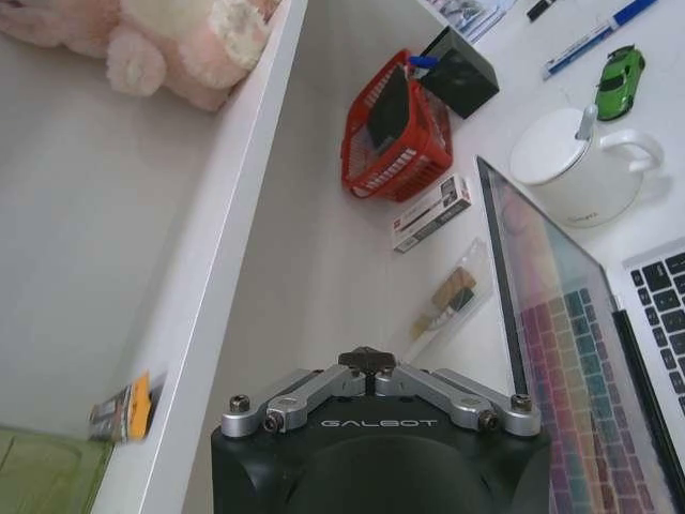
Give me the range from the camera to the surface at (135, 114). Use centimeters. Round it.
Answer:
The surface at (135, 114) sits about 55 centimeters away.
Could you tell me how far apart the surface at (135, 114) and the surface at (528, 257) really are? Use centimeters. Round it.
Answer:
It's about 51 centimeters.
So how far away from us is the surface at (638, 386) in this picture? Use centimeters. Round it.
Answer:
Roughly 33 centimeters from the viewpoint.
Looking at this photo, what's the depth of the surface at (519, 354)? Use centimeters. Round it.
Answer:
Approximately 22 centimeters.
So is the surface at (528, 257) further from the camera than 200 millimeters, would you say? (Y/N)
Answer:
Y
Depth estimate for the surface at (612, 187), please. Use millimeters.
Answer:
397 millimeters or so.
